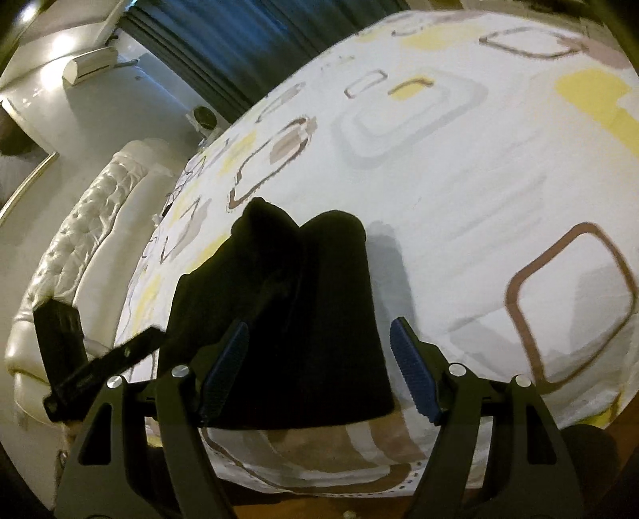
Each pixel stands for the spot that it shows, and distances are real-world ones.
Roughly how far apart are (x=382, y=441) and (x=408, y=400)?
1.50 inches

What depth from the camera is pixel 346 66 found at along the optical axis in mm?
652

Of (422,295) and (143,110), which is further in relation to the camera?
(143,110)

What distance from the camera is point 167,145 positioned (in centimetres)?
155.8

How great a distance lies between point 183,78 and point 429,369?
11.217 feet

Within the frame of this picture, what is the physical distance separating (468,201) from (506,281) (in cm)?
8.2

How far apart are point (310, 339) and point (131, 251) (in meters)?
1.297

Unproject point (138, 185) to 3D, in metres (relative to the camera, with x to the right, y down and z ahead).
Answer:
(-1.156, -0.468, 1.213)

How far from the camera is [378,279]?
0.207m

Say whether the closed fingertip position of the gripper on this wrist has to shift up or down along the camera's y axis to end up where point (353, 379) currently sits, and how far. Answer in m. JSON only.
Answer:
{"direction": "down", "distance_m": 0.035}

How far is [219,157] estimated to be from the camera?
974 millimetres

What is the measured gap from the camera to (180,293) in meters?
0.338

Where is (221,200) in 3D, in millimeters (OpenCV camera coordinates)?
(-259, -153, 601)

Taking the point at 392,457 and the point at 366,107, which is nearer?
the point at 392,457

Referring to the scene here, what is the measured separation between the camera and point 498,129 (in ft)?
0.620

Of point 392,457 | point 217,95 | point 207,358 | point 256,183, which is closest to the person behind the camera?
point 207,358

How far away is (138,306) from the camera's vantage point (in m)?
0.721

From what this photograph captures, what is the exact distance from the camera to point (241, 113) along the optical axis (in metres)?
2.619

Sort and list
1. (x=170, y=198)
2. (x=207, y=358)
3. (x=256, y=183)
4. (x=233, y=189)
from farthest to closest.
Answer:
(x=170, y=198) > (x=233, y=189) > (x=256, y=183) > (x=207, y=358)

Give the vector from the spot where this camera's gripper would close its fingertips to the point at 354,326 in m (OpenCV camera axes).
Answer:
(0.019, 0.004, 0.013)

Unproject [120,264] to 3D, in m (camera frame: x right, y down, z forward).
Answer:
(-0.989, 0.029, 0.926)

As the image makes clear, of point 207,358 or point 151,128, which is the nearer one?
point 207,358

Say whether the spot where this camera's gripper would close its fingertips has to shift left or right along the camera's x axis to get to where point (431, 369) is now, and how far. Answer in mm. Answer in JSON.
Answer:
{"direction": "right", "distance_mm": 37}

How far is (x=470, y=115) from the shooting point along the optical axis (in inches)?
8.78

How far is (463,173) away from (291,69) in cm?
302.1

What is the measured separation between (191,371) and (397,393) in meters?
0.134

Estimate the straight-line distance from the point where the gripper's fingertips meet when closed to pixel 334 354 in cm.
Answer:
2.1
